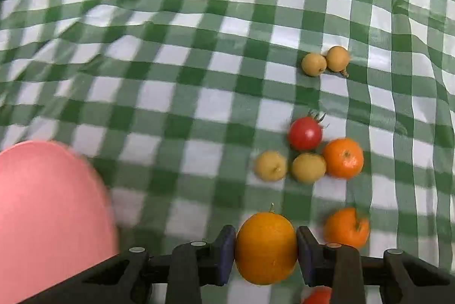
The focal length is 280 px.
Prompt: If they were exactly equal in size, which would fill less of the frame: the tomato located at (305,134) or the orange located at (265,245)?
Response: the tomato

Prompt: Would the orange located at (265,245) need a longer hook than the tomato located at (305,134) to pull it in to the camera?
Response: no

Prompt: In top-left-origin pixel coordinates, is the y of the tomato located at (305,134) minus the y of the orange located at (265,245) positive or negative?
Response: negative

